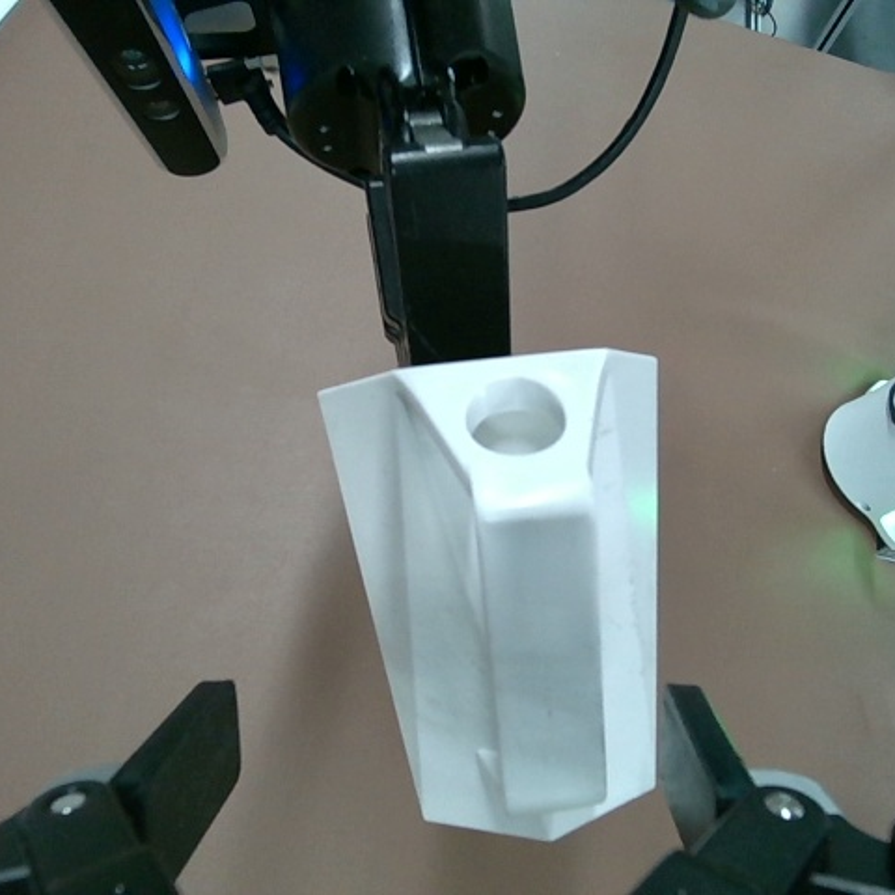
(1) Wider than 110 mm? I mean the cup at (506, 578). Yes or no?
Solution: no
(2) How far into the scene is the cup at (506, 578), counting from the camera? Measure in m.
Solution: Depth: 0.159 m.
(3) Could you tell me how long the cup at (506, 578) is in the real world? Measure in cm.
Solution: Somewhere around 12.8 cm.
